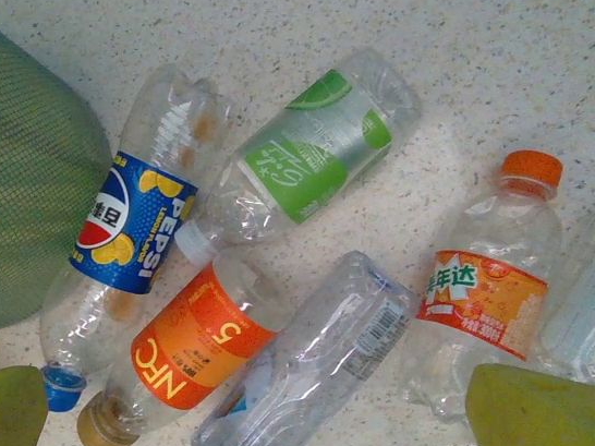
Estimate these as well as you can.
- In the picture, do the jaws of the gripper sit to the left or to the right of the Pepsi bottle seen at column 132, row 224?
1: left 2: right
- 2
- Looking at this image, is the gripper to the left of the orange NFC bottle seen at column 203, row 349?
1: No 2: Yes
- 1
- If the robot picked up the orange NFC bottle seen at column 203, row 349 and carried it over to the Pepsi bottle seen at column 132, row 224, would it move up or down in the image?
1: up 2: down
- 1
